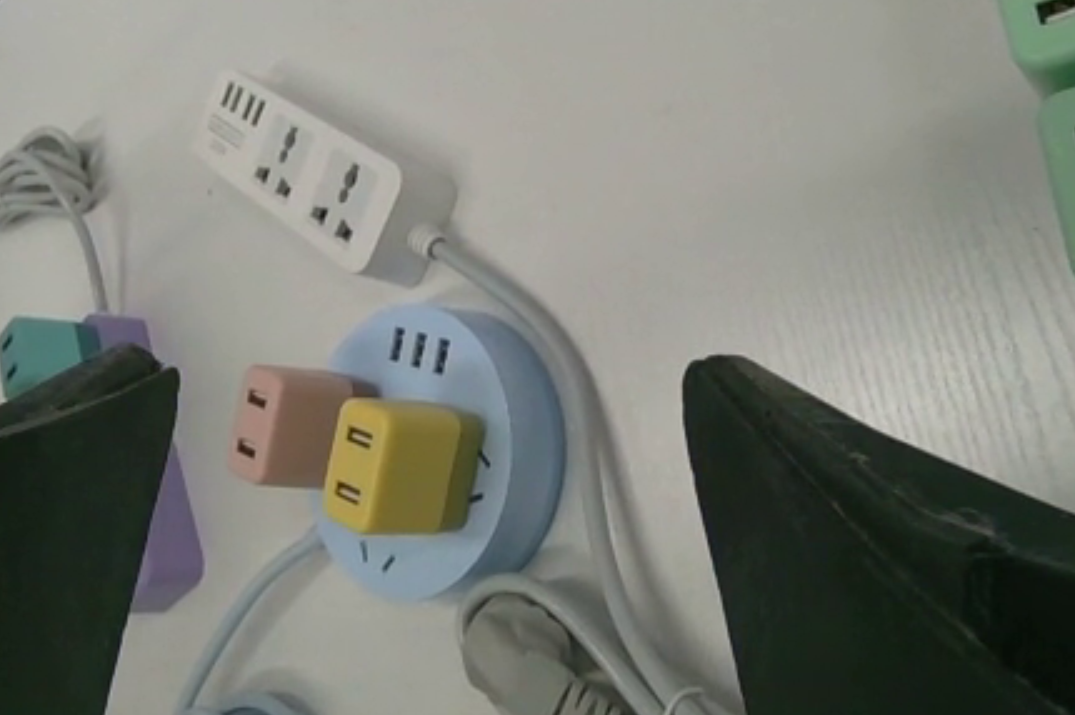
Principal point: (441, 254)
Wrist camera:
**Question:** position of the yellow plug wrt camera, x right, y forward, z up, units millimeters?
**Answer:** (-12, 306, -69)

**Question:** Report the vector from the camera to the purple power strip as three numbers in millimeters, with axes x right, y forward, z up.
**Answer:** (-126, 463, -145)

